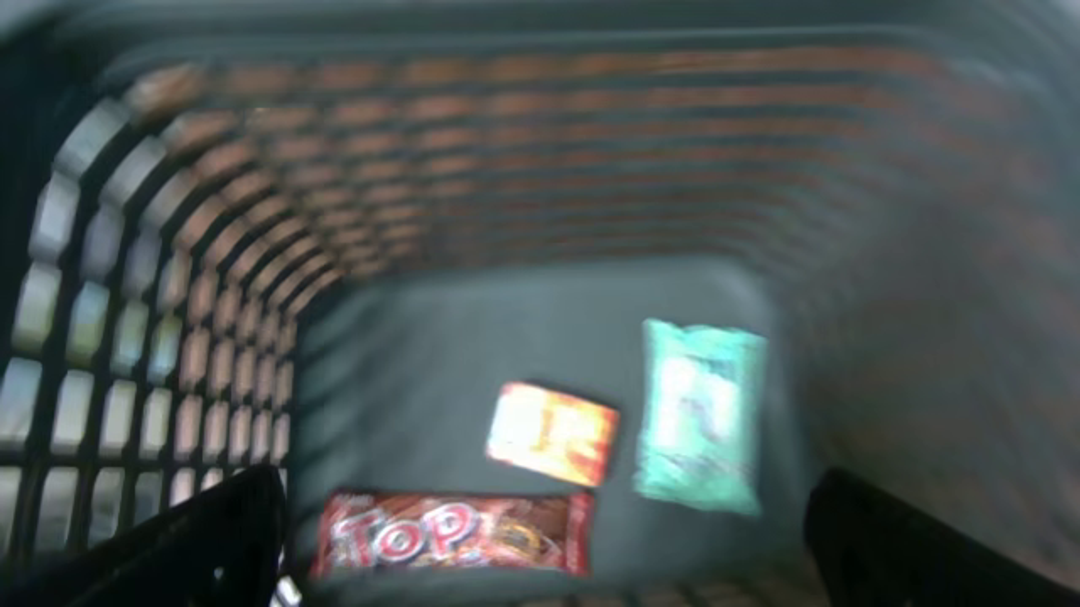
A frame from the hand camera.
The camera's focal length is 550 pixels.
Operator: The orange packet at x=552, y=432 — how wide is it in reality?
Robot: About 56 mm
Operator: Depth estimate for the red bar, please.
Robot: About 351 mm
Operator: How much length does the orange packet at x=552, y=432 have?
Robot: About 85 mm
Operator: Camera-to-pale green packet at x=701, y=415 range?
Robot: About 382 mm
